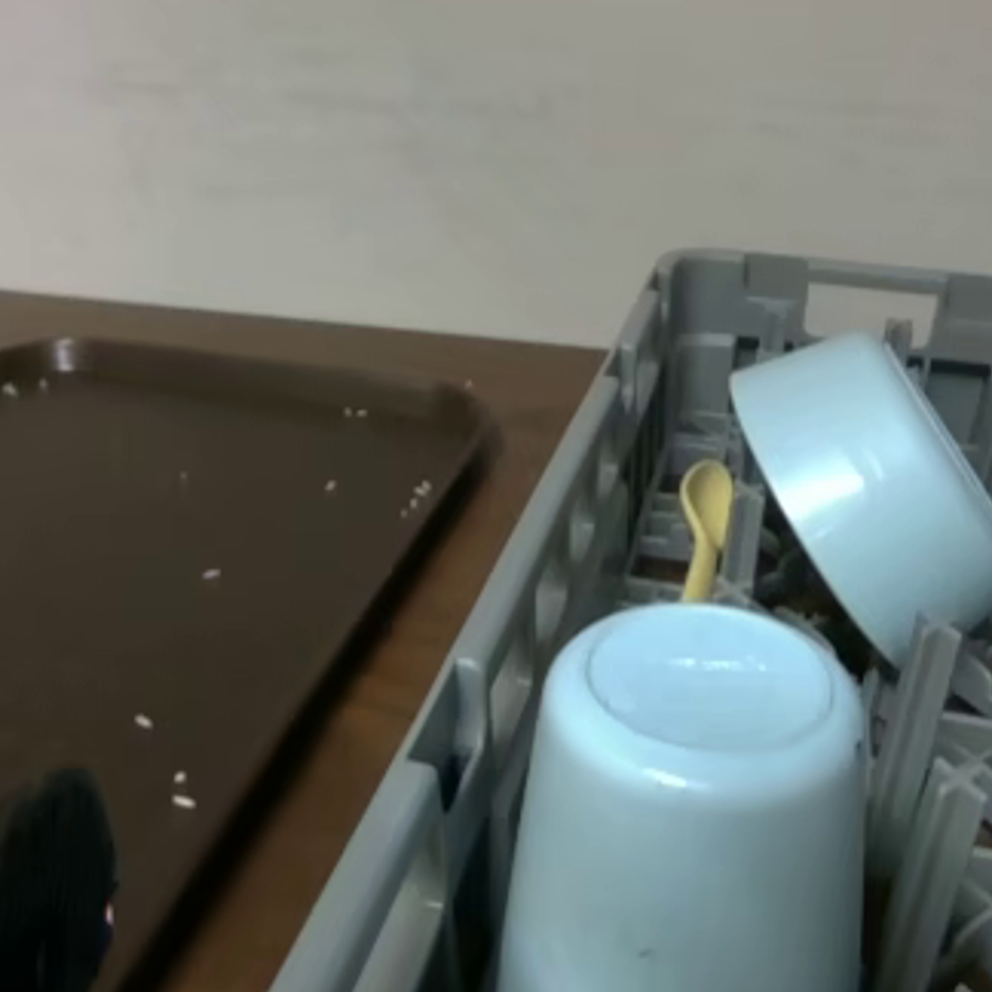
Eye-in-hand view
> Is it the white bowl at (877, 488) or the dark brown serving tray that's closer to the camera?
the white bowl
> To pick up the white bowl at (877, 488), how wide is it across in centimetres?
5.3 cm
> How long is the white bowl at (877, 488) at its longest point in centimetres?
9.9 cm
